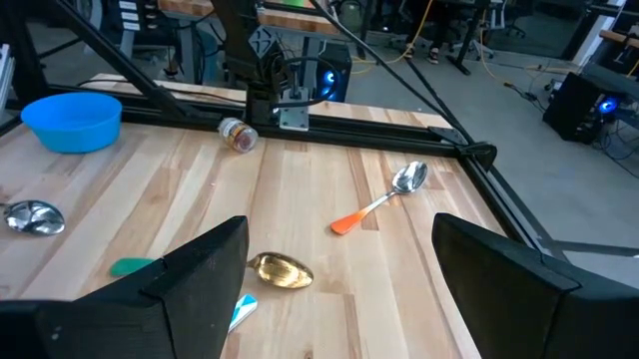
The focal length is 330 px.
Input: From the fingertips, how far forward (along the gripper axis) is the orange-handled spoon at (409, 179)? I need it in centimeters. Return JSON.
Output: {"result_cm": 35.9}
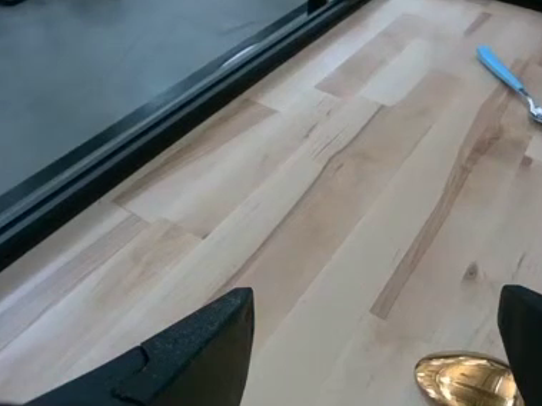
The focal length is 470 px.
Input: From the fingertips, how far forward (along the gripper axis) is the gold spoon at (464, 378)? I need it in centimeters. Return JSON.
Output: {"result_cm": 12.9}
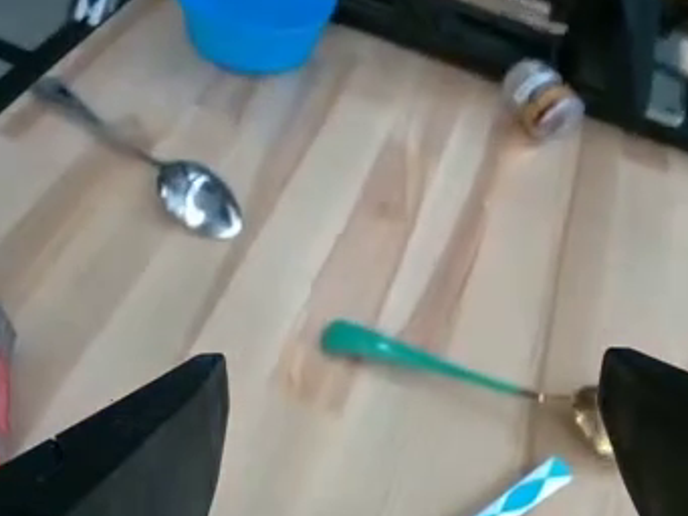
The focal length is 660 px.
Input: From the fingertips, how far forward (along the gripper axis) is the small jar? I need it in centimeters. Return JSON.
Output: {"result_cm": 40.1}
